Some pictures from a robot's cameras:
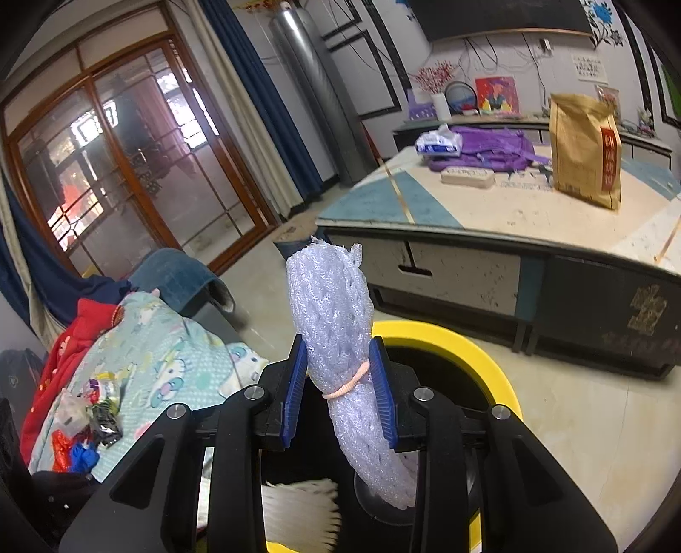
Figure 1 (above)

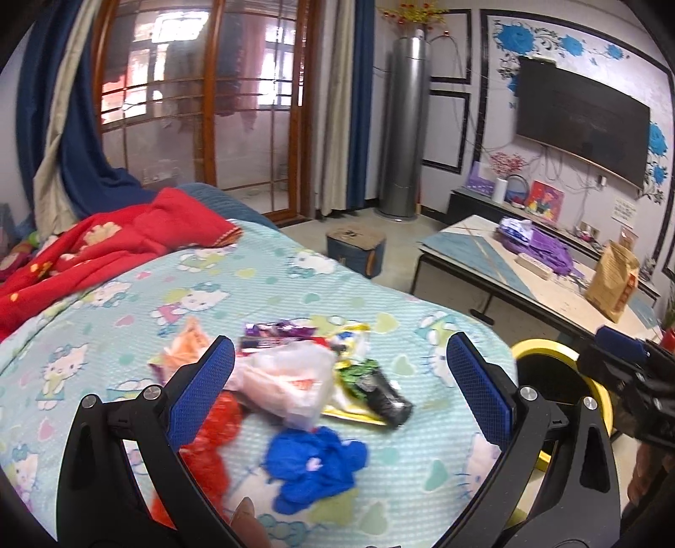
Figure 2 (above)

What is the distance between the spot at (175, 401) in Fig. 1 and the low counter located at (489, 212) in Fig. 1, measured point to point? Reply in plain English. The distance from the spot at (175, 401) in Fig. 1 to the low counter located at (489, 212) in Fig. 1 is 64.2 cm.
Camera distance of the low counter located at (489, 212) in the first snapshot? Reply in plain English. Along the camera's viewing axis, the low counter located at (489, 212) in the first snapshot is 49.7 cm out.
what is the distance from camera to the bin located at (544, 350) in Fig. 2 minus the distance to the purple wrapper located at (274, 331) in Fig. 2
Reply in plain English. Relative to the camera, the bin located at (544, 350) in Fig. 2 is deeper than the purple wrapper located at (274, 331) in Fig. 2 by 8.3 cm.
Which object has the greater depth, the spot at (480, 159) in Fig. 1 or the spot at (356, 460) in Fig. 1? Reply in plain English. When the spot at (480, 159) in Fig. 1 and the spot at (356, 460) in Fig. 1 are compared by camera distance, the farther is the spot at (480, 159) in Fig. 1.
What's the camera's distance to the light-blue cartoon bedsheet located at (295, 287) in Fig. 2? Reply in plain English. The scene depth at the light-blue cartoon bedsheet located at (295, 287) in Fig. 2 is 39.2 cm.
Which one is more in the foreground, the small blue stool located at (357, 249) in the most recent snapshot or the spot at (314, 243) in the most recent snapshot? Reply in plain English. Out of the small blue stool located at (357, 249) in the most recent snapshot and the spot at (314, 243) in the most recent snapshot, closest to the camera is the small blue stool located at (357, 249) in the most recent snapshot.
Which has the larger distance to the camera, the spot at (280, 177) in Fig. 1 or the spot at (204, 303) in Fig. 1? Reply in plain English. Of the spot at (280, 177) in Fig. 1 and the spot at (204, 303) in Fig. 1, the one with the larger depth is the spot at (280, 177) in Fig. 1.
